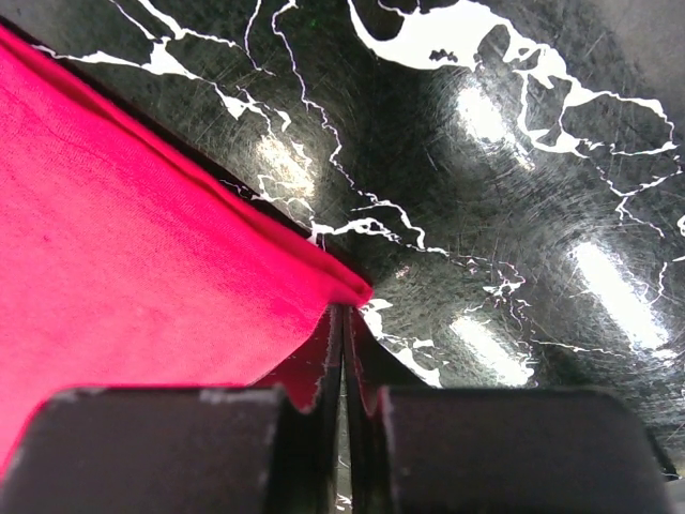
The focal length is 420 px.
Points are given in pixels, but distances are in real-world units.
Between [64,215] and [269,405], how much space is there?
0.138m

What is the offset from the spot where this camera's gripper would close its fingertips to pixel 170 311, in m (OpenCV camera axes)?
(-0.066, 0.000, 0.011)

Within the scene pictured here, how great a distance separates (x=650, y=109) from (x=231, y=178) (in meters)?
0.114

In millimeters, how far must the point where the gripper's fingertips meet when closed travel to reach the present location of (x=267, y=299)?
27

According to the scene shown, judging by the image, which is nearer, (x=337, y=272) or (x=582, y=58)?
(x=582, y=58)

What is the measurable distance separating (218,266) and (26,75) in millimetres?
74

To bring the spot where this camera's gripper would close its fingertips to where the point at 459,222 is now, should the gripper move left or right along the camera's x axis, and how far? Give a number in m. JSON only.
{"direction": "right", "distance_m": 0.036}

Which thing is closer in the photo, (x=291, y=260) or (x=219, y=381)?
(x=291, y=260)

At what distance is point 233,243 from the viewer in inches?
5.37

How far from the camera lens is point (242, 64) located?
0.351 ft

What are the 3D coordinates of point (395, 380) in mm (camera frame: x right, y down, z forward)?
(10, 24, 83)

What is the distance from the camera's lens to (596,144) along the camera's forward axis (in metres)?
0.110

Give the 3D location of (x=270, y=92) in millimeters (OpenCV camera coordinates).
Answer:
(-20, -45, 111)

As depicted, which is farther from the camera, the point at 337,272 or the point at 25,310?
the point at 25,310

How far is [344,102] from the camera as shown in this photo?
11.0 centimetres

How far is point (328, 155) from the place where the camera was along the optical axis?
0.120 meters

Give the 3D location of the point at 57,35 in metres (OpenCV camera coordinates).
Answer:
(-0.075, -0.058, 0.107)

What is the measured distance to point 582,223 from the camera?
4.91 inches

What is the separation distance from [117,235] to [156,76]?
0.186 ft

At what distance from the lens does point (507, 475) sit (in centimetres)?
3.0

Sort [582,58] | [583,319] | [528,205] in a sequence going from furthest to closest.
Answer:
[583,319]
[528,205]
[582,58]

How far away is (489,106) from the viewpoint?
0.352ft

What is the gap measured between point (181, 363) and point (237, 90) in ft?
0.391

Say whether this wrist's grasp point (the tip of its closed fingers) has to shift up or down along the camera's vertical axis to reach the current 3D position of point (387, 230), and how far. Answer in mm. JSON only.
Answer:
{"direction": "up", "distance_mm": 29}

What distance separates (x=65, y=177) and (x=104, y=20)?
0.049 m

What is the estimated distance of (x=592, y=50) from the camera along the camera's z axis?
9.8cm

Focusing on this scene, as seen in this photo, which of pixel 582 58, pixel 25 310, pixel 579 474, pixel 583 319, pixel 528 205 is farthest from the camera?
pixel 25 310
